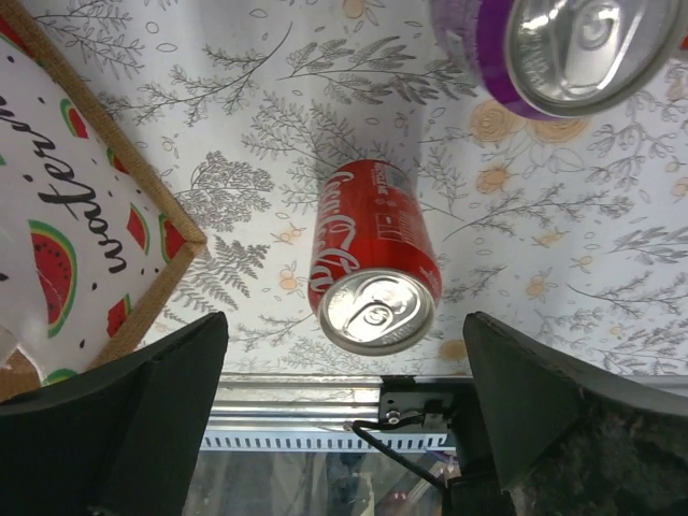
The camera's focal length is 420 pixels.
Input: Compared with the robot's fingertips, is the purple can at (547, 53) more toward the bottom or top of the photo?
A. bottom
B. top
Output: B
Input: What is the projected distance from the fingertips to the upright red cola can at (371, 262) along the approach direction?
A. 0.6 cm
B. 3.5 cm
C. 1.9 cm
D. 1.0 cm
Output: B
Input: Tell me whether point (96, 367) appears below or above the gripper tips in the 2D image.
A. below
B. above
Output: A
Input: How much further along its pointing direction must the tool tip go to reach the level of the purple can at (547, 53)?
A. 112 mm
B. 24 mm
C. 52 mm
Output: C
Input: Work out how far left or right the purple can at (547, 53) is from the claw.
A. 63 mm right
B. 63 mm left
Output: A
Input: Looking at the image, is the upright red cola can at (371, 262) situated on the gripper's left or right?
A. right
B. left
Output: A
